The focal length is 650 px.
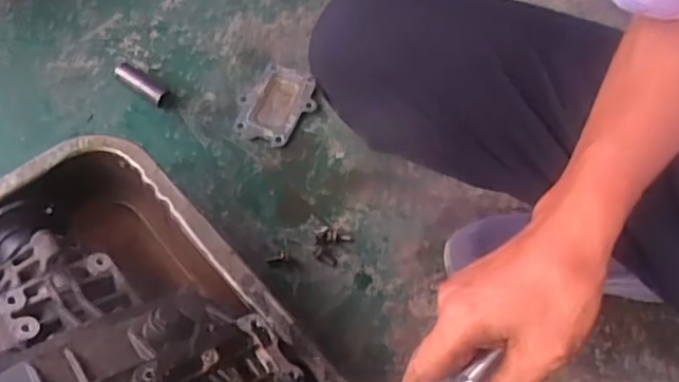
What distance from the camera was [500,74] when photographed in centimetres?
52.6

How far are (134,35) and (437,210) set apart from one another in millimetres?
476

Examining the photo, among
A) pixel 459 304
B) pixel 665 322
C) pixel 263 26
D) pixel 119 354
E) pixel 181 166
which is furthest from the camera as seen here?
pixel 263 26

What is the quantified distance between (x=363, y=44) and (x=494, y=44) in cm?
10.4

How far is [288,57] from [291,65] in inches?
0.62

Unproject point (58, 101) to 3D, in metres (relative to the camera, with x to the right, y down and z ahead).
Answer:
(-0.362, -0.115, 0.806)

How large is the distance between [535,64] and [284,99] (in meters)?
0.39

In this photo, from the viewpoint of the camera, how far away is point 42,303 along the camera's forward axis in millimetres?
542

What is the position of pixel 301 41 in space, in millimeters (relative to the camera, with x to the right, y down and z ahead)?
(-53, -209, 897)

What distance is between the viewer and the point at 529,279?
1.208ft

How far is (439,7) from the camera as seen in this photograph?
1.712 ft

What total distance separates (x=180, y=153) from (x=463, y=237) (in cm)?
35.6

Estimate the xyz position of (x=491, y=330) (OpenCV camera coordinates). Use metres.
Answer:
(0.082, 0.076, 0.369)

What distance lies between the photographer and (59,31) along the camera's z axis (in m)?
0.86

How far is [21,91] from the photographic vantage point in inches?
31.94

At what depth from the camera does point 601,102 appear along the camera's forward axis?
400mm

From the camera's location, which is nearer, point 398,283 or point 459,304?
point 459,304

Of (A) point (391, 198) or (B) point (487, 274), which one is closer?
(B) point (487, 274)

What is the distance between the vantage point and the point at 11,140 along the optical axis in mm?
777

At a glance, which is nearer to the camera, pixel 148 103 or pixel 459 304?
pixel 459 304

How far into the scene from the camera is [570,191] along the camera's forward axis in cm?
37.9

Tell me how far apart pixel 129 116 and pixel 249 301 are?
0.34 m

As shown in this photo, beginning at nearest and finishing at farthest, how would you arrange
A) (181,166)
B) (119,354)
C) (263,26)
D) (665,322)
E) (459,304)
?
(459,304) → (119,354) → (665,322) → (181,166) → (263,26)
